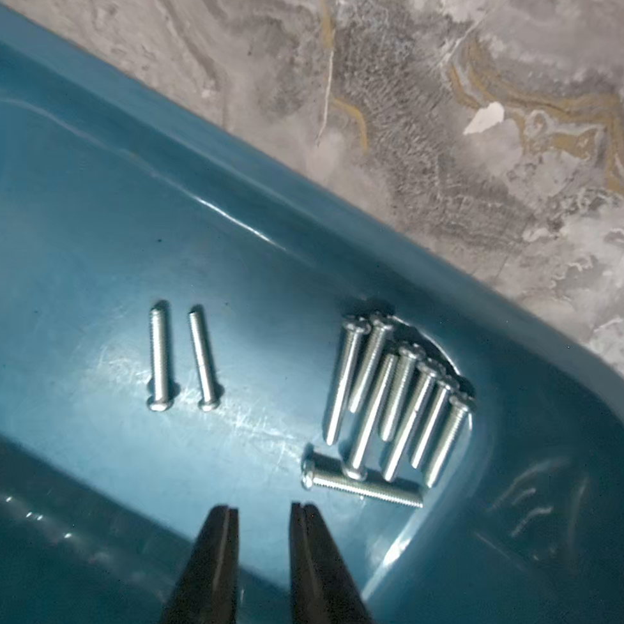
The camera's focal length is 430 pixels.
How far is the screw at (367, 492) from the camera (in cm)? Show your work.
True size ~ 4.1 cm
Opposite edges: (302, 470), (408, 506)
Size in the image = sqrt((408 - 302)**2 + (506 - 470)**2) = 112 px
Distance from the camera = focal length * true size / size in the image = 430 * 4.1 / 112 = 15.7 cm
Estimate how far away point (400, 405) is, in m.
0.150
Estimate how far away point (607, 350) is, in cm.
14.5
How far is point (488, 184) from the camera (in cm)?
13.9
